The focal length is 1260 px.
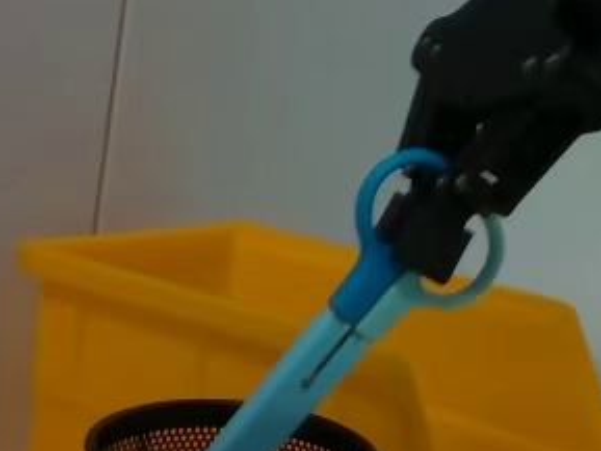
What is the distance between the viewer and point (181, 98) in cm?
63.3

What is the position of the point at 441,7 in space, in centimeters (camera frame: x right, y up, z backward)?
(9.6, 15.0, -85.5)

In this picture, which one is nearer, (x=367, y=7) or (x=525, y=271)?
(x=367, y=7)

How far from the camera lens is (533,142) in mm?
347

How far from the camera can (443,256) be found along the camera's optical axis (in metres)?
0.355

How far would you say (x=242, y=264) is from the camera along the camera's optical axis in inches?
24.68

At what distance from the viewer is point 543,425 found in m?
0.540

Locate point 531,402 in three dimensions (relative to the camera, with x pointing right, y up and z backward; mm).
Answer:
(99, -76, -542)

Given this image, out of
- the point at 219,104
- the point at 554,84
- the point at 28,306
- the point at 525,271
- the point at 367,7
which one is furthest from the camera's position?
the point at 525,271

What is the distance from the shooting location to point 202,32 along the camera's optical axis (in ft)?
2.079

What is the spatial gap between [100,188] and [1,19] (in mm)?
104

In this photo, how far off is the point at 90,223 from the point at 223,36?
0.123m

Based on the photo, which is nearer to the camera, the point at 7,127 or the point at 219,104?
the point at 7,127

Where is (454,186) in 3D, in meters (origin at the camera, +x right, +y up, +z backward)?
(0.043, 0.011, -0.350)

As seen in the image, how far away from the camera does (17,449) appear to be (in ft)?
1.929

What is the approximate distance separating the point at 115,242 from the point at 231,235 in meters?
0.081

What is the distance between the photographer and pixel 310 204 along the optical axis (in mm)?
760

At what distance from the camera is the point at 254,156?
699mm

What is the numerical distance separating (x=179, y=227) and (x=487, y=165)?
28.1cm

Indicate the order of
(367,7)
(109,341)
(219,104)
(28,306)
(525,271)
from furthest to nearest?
(525,271) → (367,7) → (219,104) → (28,306) → (109,341)

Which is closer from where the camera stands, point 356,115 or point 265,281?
point 265,281

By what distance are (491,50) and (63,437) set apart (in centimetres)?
27.1

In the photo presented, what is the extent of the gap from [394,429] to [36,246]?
0.178 meters
